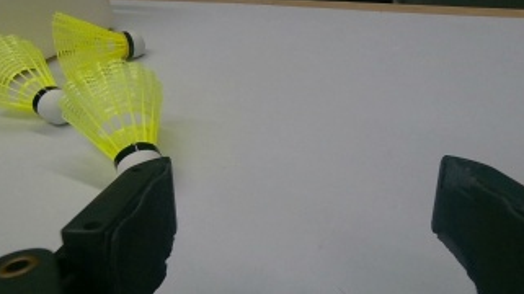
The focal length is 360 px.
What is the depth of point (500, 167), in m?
0.202
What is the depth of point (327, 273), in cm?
15.9
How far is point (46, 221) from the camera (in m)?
0.199
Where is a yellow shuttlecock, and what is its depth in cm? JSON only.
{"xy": [5, 77], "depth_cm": 27.0}
